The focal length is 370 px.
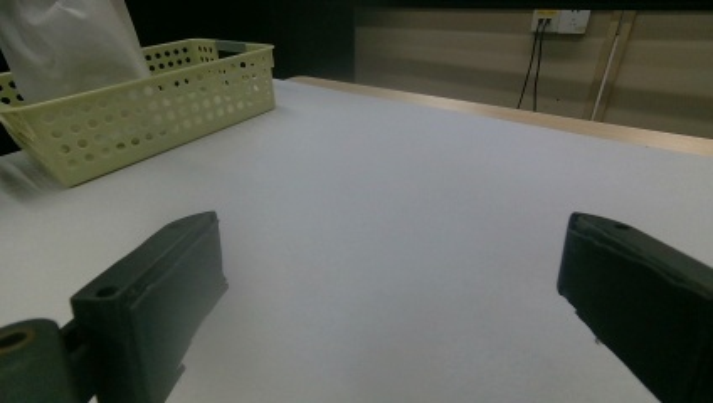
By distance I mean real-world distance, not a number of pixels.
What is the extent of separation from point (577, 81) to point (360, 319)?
1.440 m

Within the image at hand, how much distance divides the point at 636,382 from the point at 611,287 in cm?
13.1

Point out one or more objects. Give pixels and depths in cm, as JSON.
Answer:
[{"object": "cloth", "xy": [74, 41], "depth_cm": 35.8}, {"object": "basket", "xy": [170, 101], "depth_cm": 39.3}]

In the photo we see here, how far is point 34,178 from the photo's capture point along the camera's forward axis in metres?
0.373

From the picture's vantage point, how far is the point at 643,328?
7.3cm

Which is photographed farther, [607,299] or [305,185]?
[305,185]

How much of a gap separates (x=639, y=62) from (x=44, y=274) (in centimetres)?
156.7

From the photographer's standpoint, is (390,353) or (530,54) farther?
(530,54)

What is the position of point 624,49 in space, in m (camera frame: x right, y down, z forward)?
(0.886, -0.500, 1.195)

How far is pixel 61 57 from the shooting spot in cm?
35.9

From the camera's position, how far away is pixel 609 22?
1.181 metres

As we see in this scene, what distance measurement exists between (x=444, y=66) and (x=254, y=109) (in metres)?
1.248

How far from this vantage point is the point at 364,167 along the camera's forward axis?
0.353m

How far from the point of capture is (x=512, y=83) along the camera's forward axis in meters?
1.414

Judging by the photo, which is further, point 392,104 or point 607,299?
point 392,104

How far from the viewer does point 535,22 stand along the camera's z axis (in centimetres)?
127.0

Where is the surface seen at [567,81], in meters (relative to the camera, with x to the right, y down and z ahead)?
(0.767, -0.435, 1.317)

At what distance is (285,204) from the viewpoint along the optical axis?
30.8 cm
